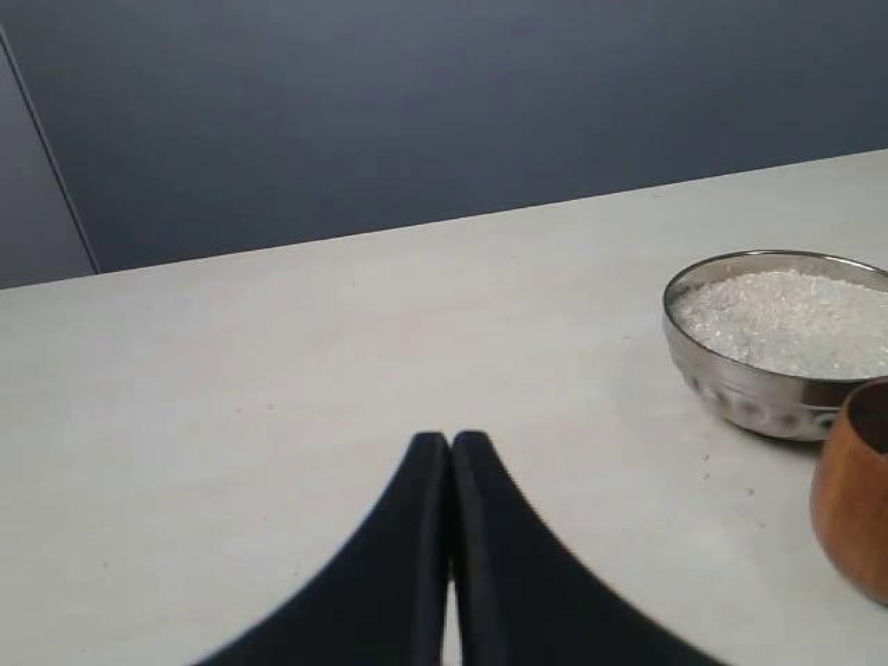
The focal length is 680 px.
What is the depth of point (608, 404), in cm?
42.2
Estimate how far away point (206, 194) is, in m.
0.903
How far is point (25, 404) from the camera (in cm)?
48.8
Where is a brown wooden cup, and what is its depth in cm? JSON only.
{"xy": [849, 491], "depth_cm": 27.2}
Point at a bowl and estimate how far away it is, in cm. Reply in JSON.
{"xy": [769, 403], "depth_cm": 33.8}
